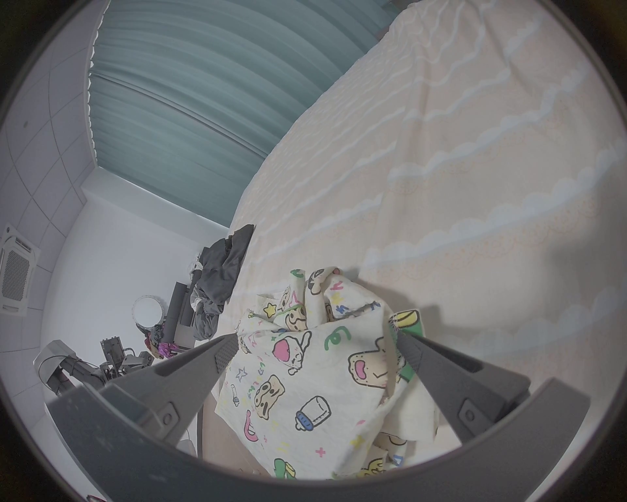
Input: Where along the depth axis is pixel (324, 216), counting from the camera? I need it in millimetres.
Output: Roughly 244mm.
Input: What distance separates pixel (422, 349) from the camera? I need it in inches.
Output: Its depth is about 2.4in.
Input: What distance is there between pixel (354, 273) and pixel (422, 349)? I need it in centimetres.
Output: Close to 10.5cm.
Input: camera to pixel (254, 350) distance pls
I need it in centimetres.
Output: Approximately 17.0cm.
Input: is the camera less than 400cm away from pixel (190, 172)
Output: Yes
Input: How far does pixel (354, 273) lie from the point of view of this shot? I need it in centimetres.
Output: Roughly 16.4cm from the viewpoint.
